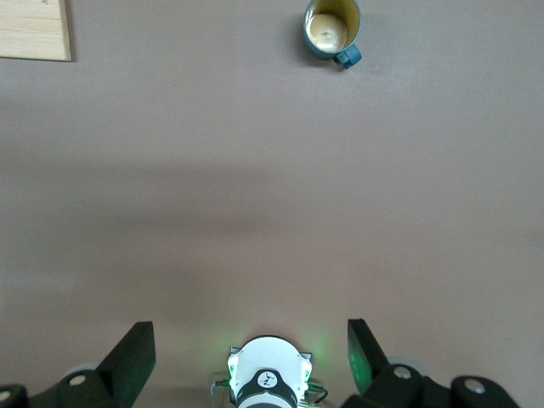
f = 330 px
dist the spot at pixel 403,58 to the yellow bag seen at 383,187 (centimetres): not found
cup position in the image: 331,29
